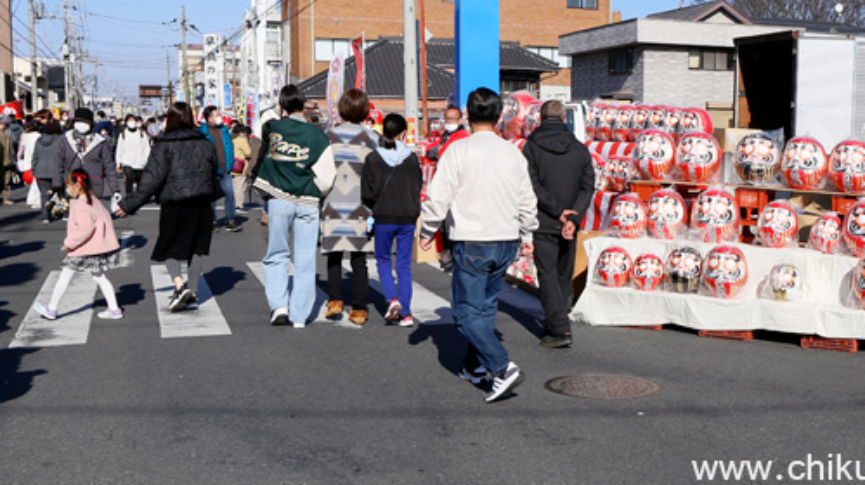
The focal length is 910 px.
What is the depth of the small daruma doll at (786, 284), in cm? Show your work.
Opposite edges: (784, 263), (784, 301)
True span: about 30.9 cm
Apparent span = 301 - 263 = 38 px
Distance from the camera = focal length * true span / apparent span = 910 * 30.9 / 38 = 740.0 cm
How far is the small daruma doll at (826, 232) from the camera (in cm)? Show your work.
Opposite edges: (827, 212), (827, 253)
True span: about 35.5 cm
Apparent span = 253 - 212 = 41 px
Distance from the camera = focal length * true span / apparent span = 910 * 35.5 / 41 = 787.9 cm
